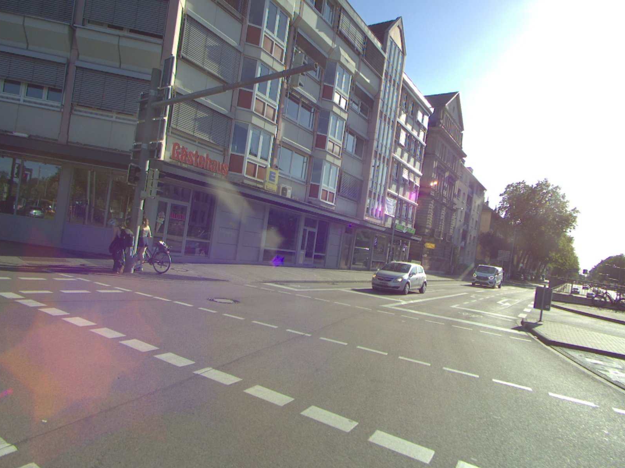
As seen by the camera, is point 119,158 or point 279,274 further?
point 279,274

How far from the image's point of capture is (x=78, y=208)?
72.1 ft

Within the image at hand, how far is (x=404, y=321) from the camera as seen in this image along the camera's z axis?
391 inches

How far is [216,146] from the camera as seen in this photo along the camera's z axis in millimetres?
17762

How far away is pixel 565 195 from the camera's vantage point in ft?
249

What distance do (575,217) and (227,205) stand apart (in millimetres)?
74050

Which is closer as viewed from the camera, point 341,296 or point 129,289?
point 129,289

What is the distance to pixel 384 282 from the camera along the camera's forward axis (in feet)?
57.4

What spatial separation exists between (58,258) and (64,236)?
9.87 ft

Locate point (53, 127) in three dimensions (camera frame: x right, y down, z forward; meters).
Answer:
(-9.57, -3.78, 14.41)

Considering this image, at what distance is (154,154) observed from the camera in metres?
12.3

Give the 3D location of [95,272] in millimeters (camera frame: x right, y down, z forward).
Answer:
(-6307, 1068, 11230)

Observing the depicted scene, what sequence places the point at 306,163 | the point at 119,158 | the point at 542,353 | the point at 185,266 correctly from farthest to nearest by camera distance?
the point at 306,163 > the point at 185,266 > the point at 119,158 > the point at 542,353

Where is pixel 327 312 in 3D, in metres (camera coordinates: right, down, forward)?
(0.37, 1.91, 9.72)

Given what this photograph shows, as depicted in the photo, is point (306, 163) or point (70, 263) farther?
point (306, 163)

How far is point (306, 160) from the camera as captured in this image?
24.0 metres

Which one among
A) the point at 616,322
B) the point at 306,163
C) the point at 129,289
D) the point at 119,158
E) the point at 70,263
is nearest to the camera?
the point at 129,289

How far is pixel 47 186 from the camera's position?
24804mm

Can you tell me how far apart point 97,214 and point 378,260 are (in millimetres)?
21681

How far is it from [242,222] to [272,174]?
2753 millimetres

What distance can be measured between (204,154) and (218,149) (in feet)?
5.00

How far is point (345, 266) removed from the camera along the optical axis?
2866 cm

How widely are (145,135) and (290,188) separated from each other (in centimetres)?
1031
